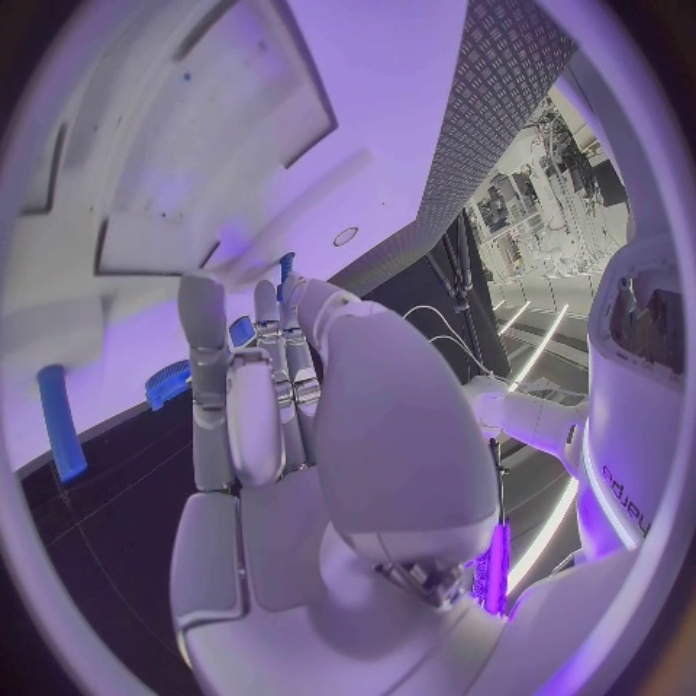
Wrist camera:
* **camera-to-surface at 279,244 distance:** 112 millimeters.
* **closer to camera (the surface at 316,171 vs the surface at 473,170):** The surface at 316,171.
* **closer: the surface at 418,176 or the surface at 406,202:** The surface at 418,176.
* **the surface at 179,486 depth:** 548 millimeters.
